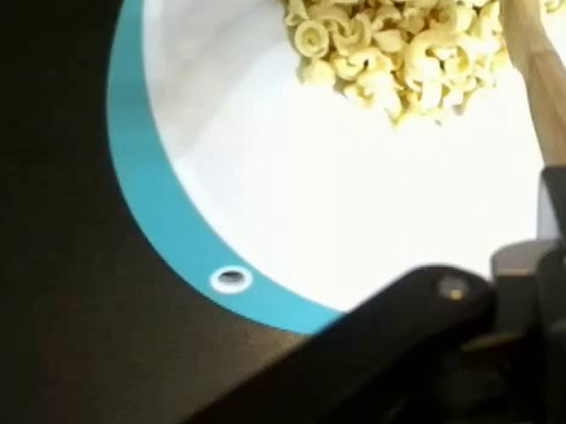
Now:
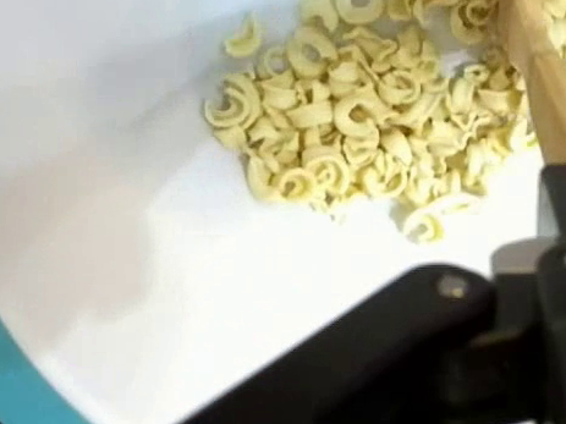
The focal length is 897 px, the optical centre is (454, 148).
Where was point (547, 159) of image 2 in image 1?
moved
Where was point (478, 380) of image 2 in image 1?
on the gripper
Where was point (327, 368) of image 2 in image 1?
on the gripper
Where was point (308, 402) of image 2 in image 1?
on the gripper
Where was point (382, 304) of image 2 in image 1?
on the gripper
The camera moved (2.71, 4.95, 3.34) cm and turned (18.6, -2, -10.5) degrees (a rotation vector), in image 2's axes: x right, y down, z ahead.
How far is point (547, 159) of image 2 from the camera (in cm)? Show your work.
Match in image 1: it moved, so can't triangulate
Estimated depth: about 18.8 cm
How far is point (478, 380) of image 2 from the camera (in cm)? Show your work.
Match in image 1: it moves with the camera, so can't triangulate
Estimated depth: about 12.1 cm
